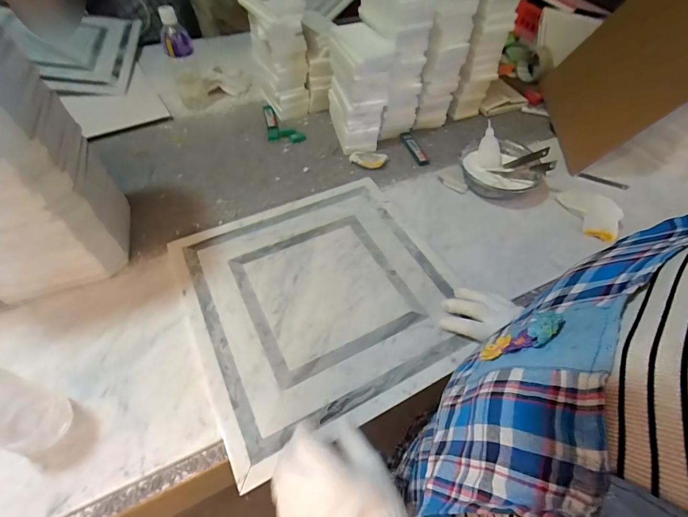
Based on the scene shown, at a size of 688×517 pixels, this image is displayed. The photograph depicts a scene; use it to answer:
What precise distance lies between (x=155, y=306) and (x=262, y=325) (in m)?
0.173

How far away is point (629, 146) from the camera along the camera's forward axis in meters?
0.704

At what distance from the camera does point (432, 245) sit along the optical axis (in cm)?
60.7

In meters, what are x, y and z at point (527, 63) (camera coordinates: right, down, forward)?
(0.563, -0.598, 1.045)

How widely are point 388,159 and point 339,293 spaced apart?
15.08 inches

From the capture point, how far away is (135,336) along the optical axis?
0.496 metres

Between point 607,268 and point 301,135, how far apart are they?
0.736m

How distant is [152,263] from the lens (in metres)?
0.578

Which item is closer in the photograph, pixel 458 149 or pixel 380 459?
pixel 380 459

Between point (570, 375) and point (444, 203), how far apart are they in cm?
54.1

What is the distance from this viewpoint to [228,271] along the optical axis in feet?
1.826

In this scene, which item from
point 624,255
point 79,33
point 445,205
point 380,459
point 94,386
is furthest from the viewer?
point 79,33

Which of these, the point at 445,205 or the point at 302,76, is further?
the point at 302,76

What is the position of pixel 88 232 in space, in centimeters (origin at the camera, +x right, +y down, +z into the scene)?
(-37.3, -3.8, 49.7)

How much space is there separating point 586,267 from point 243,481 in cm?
40.0

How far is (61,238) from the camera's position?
0.478 metres

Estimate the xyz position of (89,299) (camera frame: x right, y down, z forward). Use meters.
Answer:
(-0.400, 0.064, 0.535)

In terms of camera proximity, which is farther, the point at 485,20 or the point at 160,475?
the point at 485,20

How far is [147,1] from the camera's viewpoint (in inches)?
49.02

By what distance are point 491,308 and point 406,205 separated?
256mm

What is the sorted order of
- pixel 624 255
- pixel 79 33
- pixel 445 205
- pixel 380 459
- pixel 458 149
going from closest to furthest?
pixel 624 255 < pixel 380 459 < pixel 445 205 < pixel 458 149 < pixel 79 33

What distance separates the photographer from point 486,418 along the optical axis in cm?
19.6

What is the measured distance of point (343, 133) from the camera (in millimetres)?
778
